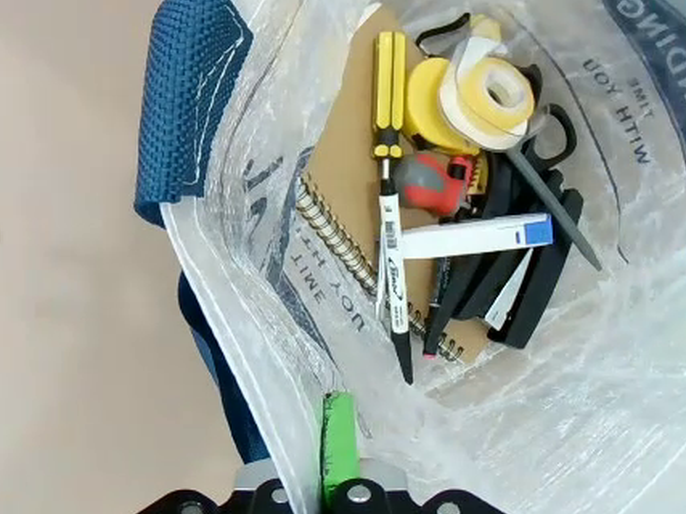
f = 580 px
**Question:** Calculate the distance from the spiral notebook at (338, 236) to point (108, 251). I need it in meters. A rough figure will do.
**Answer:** 0.15 meters.

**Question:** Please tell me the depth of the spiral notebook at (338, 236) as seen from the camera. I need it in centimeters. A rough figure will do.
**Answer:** 36 centimeters.

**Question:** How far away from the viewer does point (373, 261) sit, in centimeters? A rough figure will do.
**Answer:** 37 centimeters.

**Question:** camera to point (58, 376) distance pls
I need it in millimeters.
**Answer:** 347 millimeters.

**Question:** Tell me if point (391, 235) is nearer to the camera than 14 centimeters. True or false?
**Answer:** False.

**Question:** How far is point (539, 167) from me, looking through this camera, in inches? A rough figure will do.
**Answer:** 14 inches.

